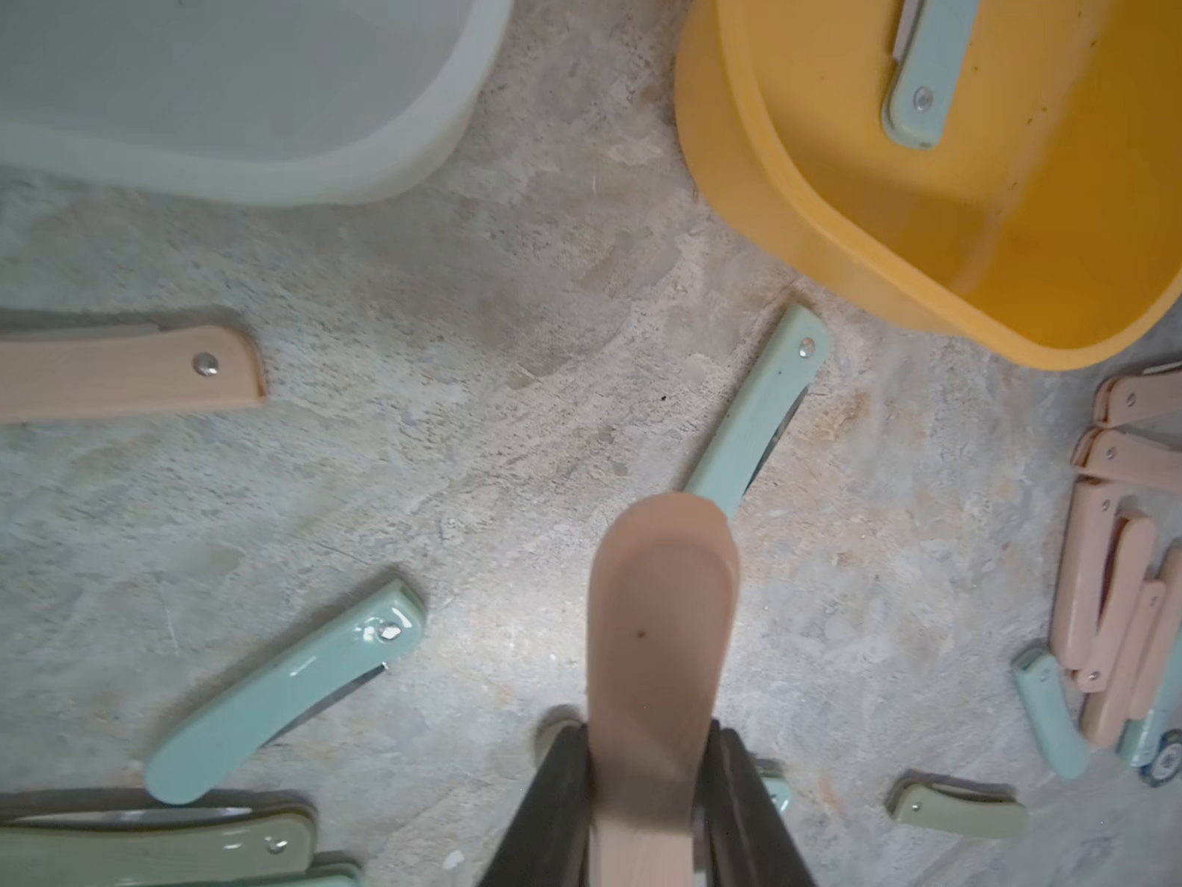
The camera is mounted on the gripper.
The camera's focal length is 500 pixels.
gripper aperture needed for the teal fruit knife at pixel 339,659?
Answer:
22 millimeters
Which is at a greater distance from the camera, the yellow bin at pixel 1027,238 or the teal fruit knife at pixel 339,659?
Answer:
the yellow bin
